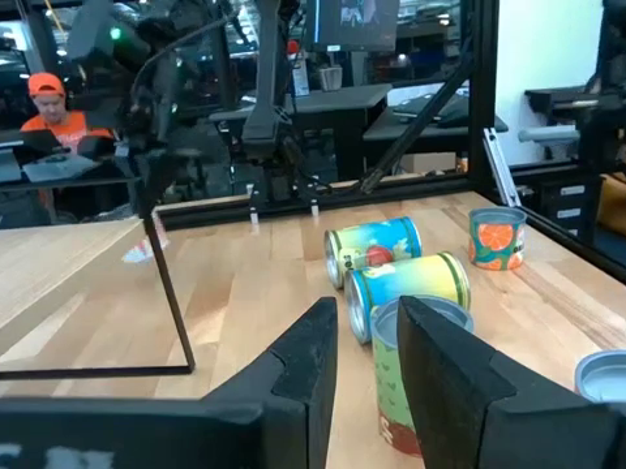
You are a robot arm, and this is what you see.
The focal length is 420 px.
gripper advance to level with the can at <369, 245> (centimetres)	34
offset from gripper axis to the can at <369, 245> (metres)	right 0.04, then down 0.11
